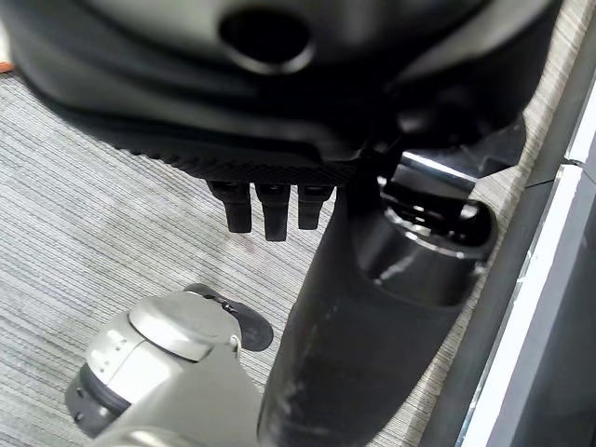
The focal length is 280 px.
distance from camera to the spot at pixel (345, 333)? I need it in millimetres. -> approx. 71 mm
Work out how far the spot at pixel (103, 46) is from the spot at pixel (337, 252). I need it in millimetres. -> approx. 60 mm
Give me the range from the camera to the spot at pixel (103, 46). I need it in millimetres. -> approx. 47 mm
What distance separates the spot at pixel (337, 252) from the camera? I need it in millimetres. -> approx. 73 mm
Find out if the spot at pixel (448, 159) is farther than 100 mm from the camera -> no
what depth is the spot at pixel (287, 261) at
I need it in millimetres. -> approx. 606 mm
